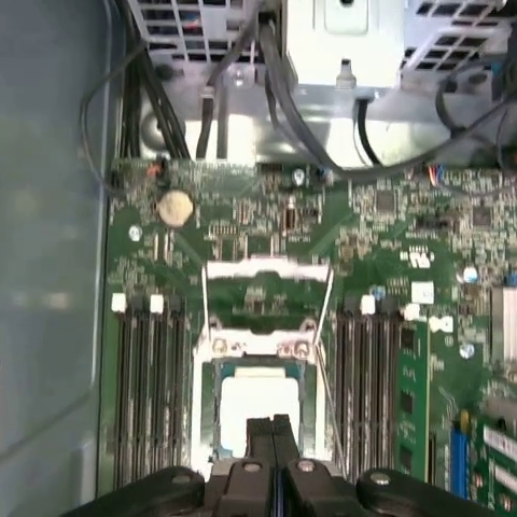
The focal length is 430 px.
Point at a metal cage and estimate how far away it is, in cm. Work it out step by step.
Location: (354, 43)
Edge pixels: (285, 44), (403, 44)
Span in pixels = 403 - 285 = 118 px
Real span ≈ 4.8 cm
Depth = focal length × real span / span in pixels = 430 × 4.8 / 118 = 17.5 cm
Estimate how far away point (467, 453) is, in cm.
23.2
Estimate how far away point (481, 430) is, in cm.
21.9
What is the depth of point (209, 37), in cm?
23.4
